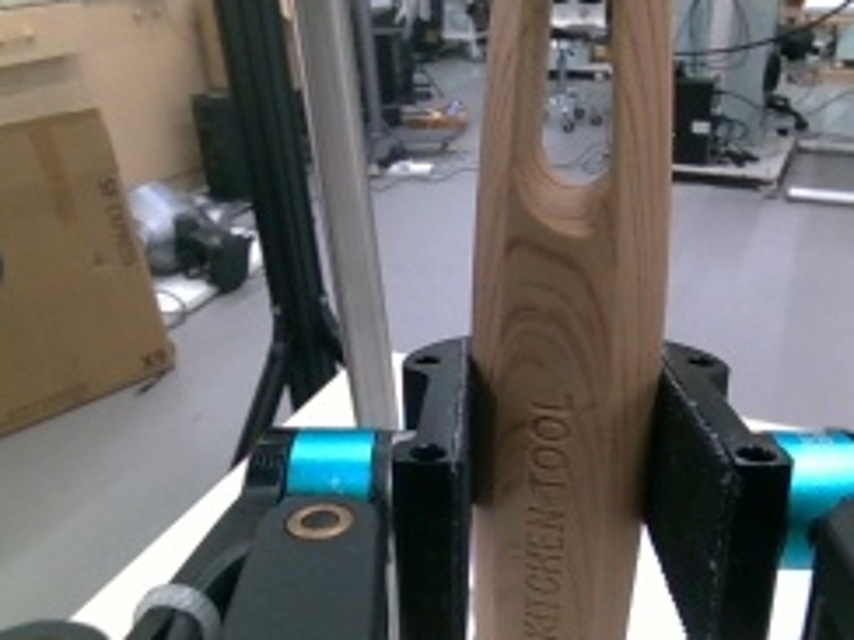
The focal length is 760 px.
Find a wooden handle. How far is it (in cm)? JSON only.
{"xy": [572, 239], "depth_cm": 8.9}
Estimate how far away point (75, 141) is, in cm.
160.5
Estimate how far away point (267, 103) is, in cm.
122.5
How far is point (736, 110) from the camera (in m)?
3.104
